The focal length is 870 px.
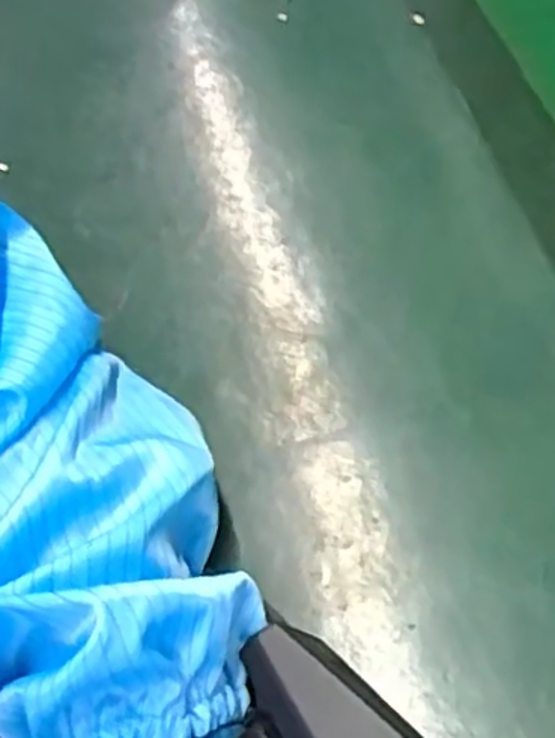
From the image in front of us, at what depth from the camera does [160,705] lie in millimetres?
244

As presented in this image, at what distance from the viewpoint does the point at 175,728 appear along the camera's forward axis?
24.4 cm

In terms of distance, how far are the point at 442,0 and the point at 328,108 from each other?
10.9 cm

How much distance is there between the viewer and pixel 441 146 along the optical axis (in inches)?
17.18

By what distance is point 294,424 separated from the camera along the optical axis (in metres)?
0.355

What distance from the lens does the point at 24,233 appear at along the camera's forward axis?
1.132ft

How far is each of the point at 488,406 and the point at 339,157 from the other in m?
0.170

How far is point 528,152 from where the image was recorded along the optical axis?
0.420 m

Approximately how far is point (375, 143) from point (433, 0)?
124mm

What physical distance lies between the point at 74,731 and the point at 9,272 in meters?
0.169

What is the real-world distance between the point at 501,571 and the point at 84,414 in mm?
157

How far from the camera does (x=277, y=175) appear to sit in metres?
0.440

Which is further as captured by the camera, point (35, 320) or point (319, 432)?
point (319, 432)

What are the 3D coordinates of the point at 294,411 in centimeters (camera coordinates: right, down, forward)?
(0.7, 1.7, 35.8)

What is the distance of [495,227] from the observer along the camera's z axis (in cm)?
39.4

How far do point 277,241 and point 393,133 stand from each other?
94mm

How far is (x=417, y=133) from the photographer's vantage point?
446mm

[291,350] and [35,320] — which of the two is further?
[291,350]

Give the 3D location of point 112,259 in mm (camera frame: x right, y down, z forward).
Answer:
(-82, -55, 434)

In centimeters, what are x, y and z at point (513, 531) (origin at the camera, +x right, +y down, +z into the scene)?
(8.6, 5.9, 31.3)
